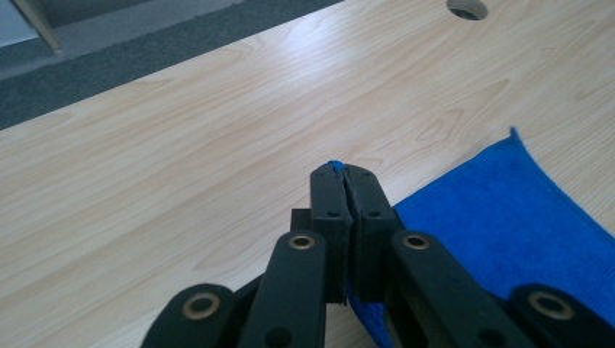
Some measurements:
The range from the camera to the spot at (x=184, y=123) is 258 millimetres.
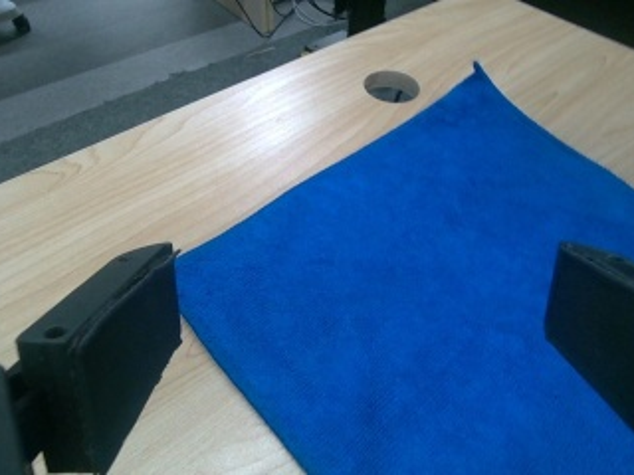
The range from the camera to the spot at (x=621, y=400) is 78 millimetres.
